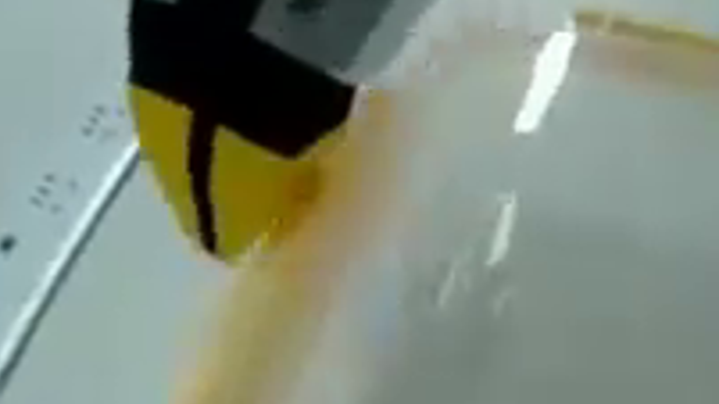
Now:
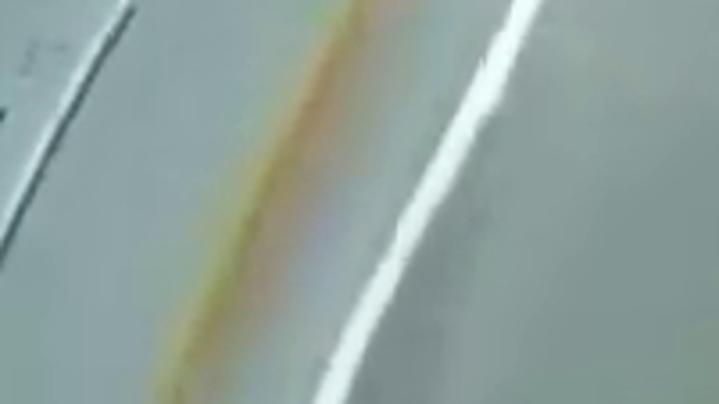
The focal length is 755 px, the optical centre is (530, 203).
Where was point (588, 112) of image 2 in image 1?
[587, 225]
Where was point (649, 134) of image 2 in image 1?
[646, 240]
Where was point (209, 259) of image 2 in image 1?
[221, 374]
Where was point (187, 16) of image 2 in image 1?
hidden
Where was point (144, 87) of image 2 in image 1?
[155, 216]
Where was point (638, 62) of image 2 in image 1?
[630, 177]
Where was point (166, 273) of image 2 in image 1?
[178, 389]
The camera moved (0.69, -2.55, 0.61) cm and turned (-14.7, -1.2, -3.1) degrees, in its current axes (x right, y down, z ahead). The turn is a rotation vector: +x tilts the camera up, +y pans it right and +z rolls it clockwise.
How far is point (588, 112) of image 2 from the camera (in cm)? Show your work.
Same point in image 1: (587, 225)
Lens distortion: small
With the camera's turn undone = (587, 225) rotated by (14.7, 1.2, 3.1) degrees = (609, 32)
Parallax in y = 32 - 112 = -80 px
Pixels from centre = 32 - 203 = -171 px
Depth = (focal length * move down - pixels from centre * move ahead) / parallax = (755 * (-2.55) - (-171) * 0.61) / (-80) = (-1925.25 - (-104.31)) / (-80) = -1820.94 / (-80) = 22.8 cm
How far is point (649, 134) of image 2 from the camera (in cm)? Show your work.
Same point in image 1: (646, 240)
Lens distortion: small
With the camera's turn undone = (646, 240) rotated by (14.7, 1.2, 3.1) degrees = (668, 51)
Parallax in y = 51 - 134 = -83 px
Pixels from centre = 51 - 203 = -152 px
Depth = (focal length * move down - pixels from centre * move ahead) / parallax = (755 * (-2.55) - (-152) * 0.61) / (-83) = (-1925.25 - (-92.72)) / (-83) = -1832.53 / (-83) = 22.1 cm
